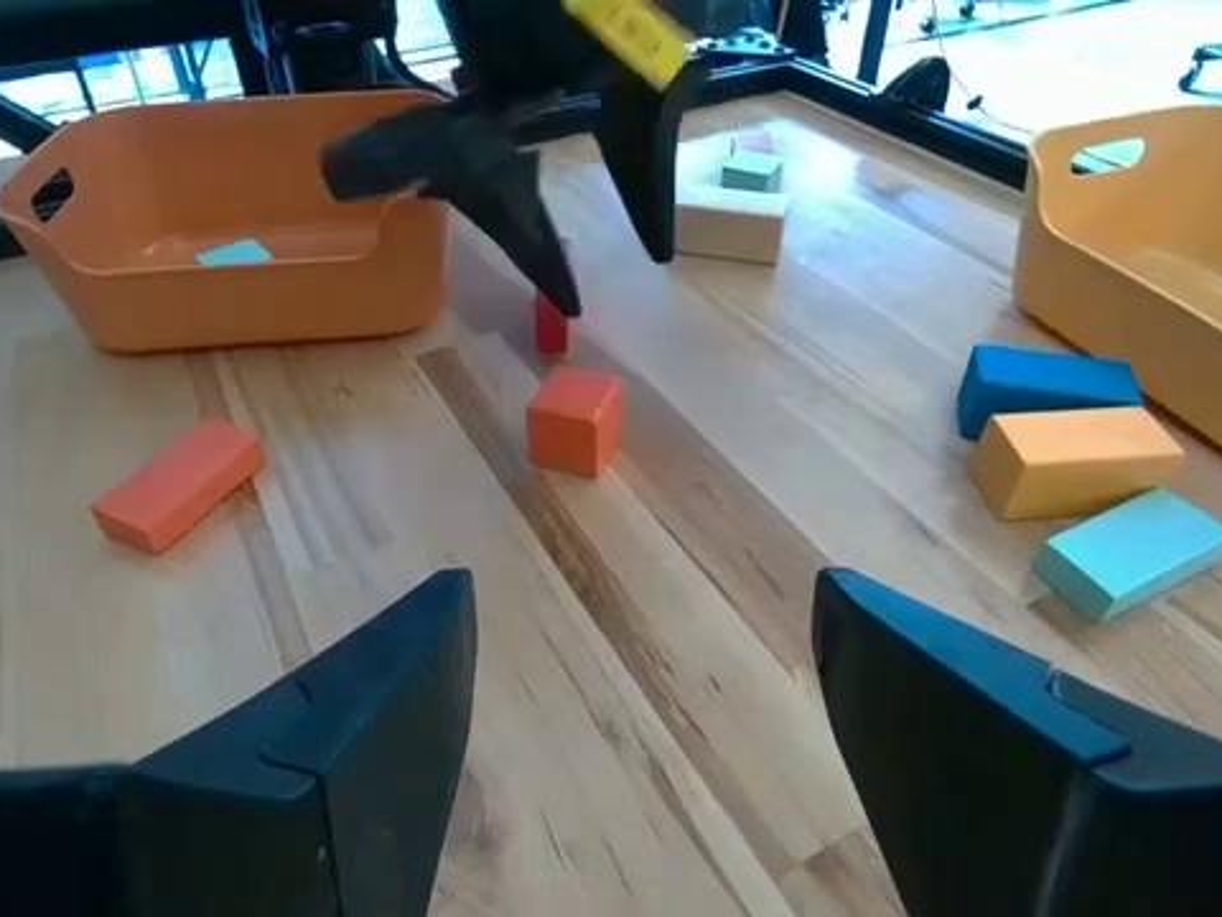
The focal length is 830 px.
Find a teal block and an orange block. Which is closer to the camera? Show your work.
Teal block: pixel (749, 174), depth ≈ 49.0 cm
Orange block: pixel (148, 510), depth ≈ 30.4 cm
Comparison: 30.4 < 49.0
Answer: orange block
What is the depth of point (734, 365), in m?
0.393
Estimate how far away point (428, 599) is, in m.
0.096
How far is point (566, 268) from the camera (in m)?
0.332
